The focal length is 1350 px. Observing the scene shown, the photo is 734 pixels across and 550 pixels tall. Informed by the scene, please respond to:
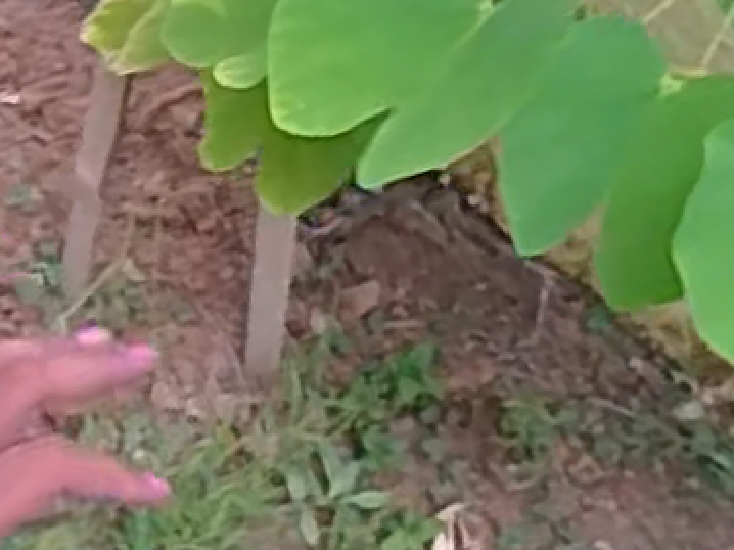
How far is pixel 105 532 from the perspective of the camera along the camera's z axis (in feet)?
1.771

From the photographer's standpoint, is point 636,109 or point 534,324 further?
point 534,324

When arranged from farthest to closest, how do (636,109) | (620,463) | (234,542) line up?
1. (620,463)
2. (234,542)
3. (636,109)

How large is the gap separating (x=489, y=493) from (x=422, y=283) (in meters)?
0.101

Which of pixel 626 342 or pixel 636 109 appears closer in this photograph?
pixel 636 109

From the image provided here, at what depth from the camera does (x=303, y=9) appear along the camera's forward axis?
36.7 centimetres

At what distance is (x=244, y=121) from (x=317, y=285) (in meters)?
0.194

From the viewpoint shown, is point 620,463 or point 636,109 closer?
point 636,109

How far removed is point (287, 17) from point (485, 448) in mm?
279

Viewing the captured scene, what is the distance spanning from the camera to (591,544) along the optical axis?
58.2cm

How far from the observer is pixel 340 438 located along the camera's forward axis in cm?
58.1

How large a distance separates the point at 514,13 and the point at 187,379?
265 mm

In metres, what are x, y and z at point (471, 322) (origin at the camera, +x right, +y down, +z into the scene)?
(0.046, 0.021, 0.614)

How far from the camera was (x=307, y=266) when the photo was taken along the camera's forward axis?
597 mm

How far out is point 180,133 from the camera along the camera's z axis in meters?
0.594

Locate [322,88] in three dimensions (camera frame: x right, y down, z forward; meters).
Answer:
(-0.012, -0.050, 0.365)

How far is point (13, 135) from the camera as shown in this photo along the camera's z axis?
1.976ft

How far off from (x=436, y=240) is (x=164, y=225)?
4.99 inches

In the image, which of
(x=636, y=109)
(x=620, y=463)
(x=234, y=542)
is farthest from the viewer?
(x=620, y=463)

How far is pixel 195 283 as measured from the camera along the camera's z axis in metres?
0.584

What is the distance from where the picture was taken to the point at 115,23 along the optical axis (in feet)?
1.480

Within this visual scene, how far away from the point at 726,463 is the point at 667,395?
1.49 inches

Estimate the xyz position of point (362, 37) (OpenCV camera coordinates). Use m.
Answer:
(-0.002, -0.064, 0.373)
